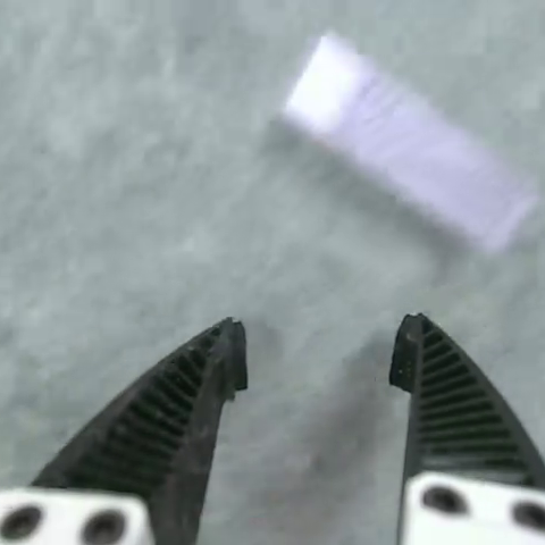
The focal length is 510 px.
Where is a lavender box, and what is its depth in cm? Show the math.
Position in the image: (410, 141)
Opposite edges: (302, 71), (521, 221)
Apparent span = sqrt((521 - 302)^2 + (221 - 71)^2) = 265 px
True span ≈ 6.7 cm
Depth = focal length * true span / apparent span = 510 * 6.7 / 265 = 12.9 cm
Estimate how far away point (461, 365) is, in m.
0.10
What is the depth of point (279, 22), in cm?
11.1
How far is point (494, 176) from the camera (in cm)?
12.7
